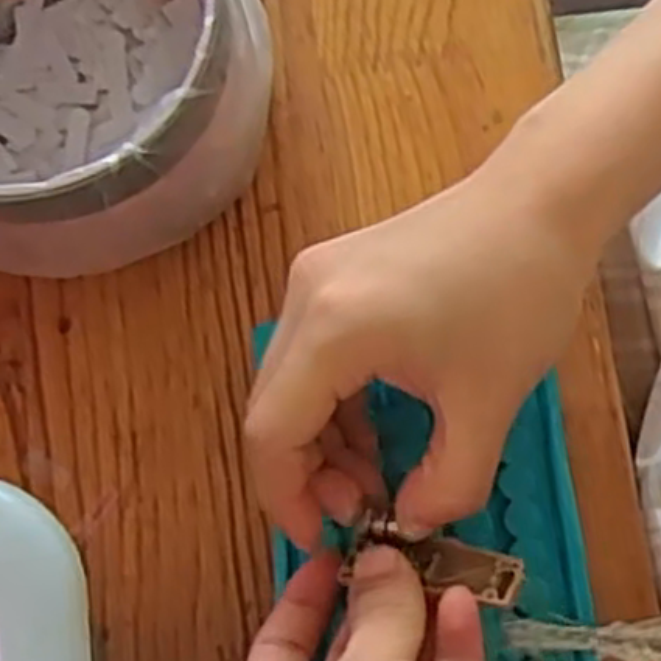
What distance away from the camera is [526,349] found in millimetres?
291

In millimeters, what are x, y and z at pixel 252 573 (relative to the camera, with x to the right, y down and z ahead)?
(-24, 78, 359)

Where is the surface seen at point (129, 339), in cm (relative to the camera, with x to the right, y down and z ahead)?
(-6.7, 0.3, 37.7)

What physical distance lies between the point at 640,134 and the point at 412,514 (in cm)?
12.0

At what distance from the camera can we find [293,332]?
11.36 inches

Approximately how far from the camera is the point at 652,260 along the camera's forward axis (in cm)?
39.2

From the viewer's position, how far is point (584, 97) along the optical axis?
11.81 inches

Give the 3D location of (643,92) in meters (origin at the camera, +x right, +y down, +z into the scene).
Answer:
(0.085, -0.065, 0.291)

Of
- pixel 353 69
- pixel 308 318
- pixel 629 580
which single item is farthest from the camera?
pixel 353 69

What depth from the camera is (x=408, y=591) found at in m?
0.289

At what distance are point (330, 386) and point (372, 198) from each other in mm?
115

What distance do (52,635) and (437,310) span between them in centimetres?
11.9

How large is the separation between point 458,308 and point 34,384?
16.2 cm

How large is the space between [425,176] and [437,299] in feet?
0.351

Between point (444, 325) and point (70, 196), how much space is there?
0.110 m

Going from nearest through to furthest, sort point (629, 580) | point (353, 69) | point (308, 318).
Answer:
point (308, 318) < point (629, 580) < point (353, 69)

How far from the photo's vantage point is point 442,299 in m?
0.283

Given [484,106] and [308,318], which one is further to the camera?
[484,106]

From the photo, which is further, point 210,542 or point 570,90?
point 210,542

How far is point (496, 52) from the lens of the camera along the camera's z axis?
38.7 centimetres

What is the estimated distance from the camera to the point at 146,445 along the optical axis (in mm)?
370

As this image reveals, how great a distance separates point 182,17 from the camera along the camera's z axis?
0.364m

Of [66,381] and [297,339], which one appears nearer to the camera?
[297,339]
